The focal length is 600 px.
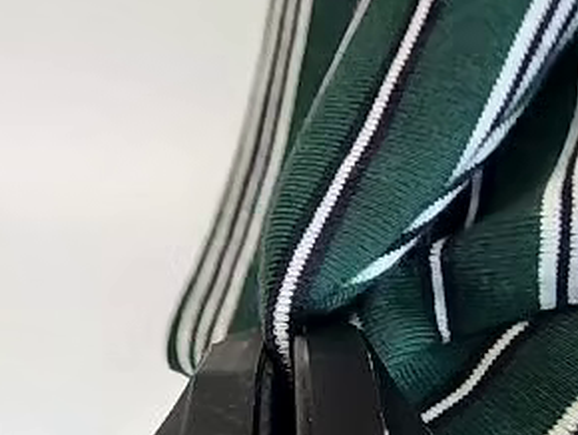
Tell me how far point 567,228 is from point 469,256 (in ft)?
0.056

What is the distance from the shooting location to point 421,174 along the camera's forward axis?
0.355 ft

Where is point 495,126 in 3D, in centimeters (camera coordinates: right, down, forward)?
(3.7, -1.6, 11.6)

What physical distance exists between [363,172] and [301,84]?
0.073 meters

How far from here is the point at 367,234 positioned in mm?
99

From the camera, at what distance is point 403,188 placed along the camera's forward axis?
0.348 ft

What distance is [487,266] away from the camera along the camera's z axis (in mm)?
110

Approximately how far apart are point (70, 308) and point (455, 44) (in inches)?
5.59

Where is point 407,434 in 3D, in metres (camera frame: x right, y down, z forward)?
(0.014, 0.025, 0.067)

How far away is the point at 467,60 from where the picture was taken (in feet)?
0.378

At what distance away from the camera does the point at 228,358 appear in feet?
0.265

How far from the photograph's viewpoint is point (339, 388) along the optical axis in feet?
0.235

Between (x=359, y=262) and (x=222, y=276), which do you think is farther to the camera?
(x=222, y=276)

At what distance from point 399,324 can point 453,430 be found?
2.0 cm

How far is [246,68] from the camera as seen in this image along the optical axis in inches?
7.50

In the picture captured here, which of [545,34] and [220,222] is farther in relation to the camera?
[220,222]

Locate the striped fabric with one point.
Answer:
[529, 178]
